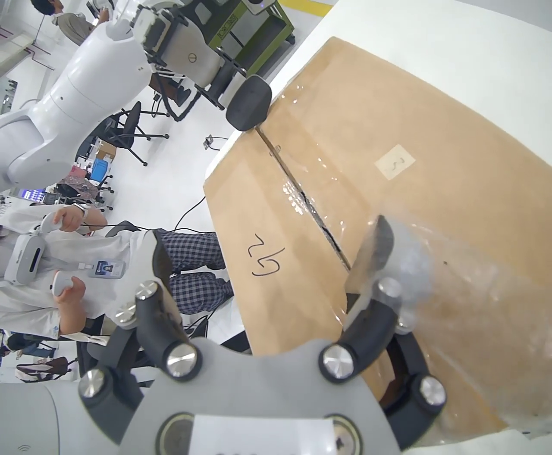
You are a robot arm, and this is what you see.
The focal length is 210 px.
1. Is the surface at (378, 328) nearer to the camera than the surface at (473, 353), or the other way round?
surface at (378, 328)
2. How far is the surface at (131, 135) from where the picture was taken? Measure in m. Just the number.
2.255
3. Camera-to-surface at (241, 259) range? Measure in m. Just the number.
0.219
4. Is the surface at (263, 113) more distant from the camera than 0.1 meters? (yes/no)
yes
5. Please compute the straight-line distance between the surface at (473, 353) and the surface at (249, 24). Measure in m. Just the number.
2.060
